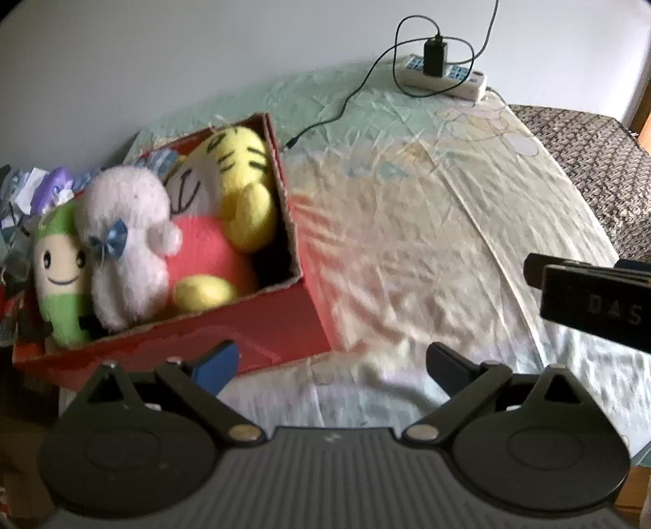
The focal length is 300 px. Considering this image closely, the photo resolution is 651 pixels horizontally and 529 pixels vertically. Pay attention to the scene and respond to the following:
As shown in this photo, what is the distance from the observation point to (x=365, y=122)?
16.46 inches

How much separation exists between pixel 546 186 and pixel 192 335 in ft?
1.413

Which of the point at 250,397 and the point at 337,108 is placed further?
the point at 337,108

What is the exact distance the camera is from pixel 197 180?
0.191 m

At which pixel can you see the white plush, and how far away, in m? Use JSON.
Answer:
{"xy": [130, 246], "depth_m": 0.158}

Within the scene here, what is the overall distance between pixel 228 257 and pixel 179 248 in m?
0.033

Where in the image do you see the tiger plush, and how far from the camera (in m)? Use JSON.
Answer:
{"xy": [240, 178], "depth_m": 0.187}

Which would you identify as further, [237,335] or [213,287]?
[237,335]

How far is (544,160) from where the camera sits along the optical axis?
35.0 cm

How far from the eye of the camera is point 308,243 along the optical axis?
31.5cm

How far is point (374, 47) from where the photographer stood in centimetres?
49.5

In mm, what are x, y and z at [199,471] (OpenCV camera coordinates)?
(-26, 38, 44)

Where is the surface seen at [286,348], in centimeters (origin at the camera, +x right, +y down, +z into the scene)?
(-3.7, 5.8, 21.9)

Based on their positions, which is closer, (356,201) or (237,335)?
(237,335)

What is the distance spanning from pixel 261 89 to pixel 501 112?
0.459 m

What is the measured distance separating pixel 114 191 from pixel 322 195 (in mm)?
237

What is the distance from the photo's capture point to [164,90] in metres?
0.477

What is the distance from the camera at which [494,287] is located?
26.8 cm

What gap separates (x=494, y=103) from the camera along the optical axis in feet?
1.407

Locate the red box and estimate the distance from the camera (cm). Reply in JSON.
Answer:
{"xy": [260, 321], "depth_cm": 17.2}

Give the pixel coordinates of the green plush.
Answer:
[61,280]
